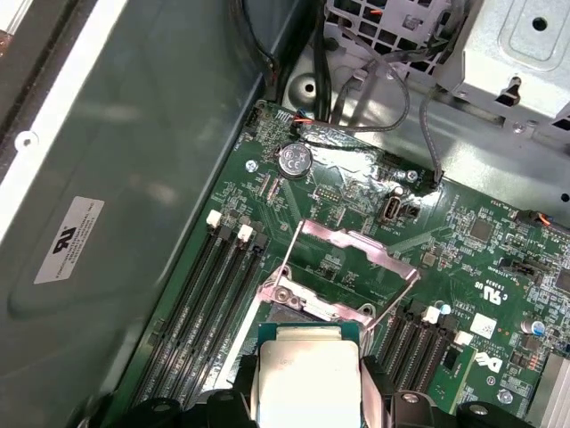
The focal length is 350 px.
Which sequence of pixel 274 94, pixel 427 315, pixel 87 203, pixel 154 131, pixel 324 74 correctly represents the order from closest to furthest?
1. pixel 87 203
2. pixel 154 131
3. pixel 427 315
4. pixel 274 94
5. pixel 324 74

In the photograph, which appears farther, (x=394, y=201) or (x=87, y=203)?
(x=394, y=201)

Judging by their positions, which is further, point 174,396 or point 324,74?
point 324,74

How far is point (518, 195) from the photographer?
9.07 inches

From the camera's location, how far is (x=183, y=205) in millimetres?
200

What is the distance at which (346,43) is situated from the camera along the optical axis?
0.240 meters

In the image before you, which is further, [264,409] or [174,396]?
[174,396]

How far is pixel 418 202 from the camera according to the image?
21.9 centimetres

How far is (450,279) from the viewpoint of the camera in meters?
0.214

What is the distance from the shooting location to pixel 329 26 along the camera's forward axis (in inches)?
9.08

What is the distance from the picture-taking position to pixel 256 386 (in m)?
0.133

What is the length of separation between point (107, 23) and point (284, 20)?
0.576 feet

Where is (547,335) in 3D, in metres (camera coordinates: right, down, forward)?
(0.157, 0.070, 0.208)

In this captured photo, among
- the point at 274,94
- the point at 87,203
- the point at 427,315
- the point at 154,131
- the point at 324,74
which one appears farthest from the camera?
the point at 324,74

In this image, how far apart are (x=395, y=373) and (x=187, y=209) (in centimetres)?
15.5

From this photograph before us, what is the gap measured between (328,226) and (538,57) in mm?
130

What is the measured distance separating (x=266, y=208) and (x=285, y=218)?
0.013 meters

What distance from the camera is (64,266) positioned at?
117 mm

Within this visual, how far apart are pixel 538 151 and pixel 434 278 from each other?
0.115 meters

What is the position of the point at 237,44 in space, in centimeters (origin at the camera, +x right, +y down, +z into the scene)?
(-2.3, -8.5, 17.1)

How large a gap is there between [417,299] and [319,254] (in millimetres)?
65

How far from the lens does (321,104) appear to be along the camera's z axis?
0.238 metres

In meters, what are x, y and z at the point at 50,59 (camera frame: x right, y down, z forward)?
(-0.051, -0.034, 0.075)
